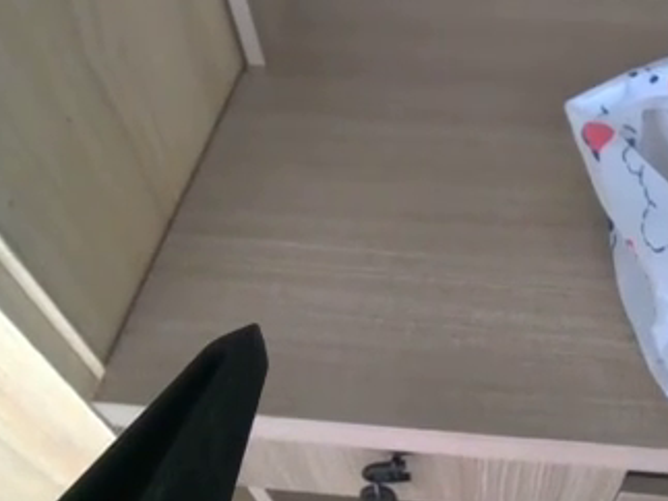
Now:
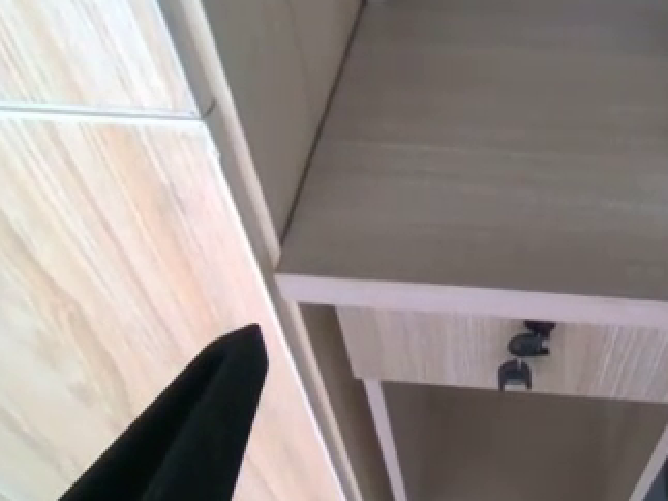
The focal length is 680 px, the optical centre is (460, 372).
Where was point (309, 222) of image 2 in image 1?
[140, 337]
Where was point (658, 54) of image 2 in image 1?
[556, 129]
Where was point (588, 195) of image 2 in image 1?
[454, 303]
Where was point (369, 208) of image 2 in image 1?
[209, 319]
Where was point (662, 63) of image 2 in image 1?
[559, 139]
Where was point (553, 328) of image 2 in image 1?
[409, 457]
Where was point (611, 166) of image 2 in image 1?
[485, 266]
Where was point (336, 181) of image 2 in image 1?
[177, 286]
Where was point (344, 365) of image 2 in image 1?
hidden
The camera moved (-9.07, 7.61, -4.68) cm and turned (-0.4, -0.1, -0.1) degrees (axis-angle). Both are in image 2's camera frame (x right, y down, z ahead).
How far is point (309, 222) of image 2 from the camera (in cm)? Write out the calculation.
Same point in image 1: (140, 337)
Lens distortion: small
Corrected for the turn = (140, 337) rotated by (0.4, 0.1, 0.1) degrees = (141, 332)
Shift in x = 141 - 309 = -168 px
Pixels from centre = 141 - 460 = -319 px
Depth = (focal length * move right - pixels from centre * move ahead) / shift = (680 * (-9.07) - (-319) * (-4.68)) / (-168) = (-6167.6 - 1492.92) / (-168) = -7660.52 / (-168) = 45.6 cm
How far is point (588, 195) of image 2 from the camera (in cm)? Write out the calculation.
Same point in image 1: (454, 303)
Lens distortion: small
Corrected for the turn = (454, 303) rotated by (0.4, 0.1, 0.1) degrees = (455, 298)
Shift in x = 455 - 588 = -133 px
Pixels from centre = 455 - 460 = -5 px
Depth = (focal length * move right - pixels from centre * move ahead) / shift = (680 * (-9.07) - (-5) * (-4.68)) / (-133) = (-6167.6 - 23.4) / (-133) = -6191 / (-133) = 46.5 cm
